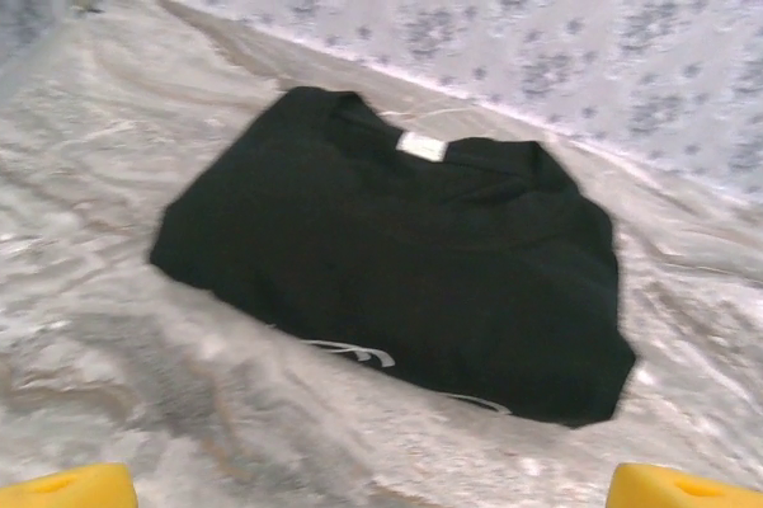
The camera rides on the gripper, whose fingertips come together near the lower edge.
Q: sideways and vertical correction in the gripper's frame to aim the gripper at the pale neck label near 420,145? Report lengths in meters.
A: Aligning the claw with the pale neck label near 420,145 in the gripper frame takes 0.032m to the right and 0.028m up.
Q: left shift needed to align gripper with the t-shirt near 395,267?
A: no
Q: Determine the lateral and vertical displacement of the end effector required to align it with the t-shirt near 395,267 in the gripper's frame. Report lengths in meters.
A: The alignment correction needed for the t-shirt near 395,267 in the gripper's own frame is 0.014m to the right and 0.023m down.
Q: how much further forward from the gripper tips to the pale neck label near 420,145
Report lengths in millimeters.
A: To be level with the pale neck label near 420,145, the gripper must still advance 256mm.
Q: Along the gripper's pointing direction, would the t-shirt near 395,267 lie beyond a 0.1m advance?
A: yes
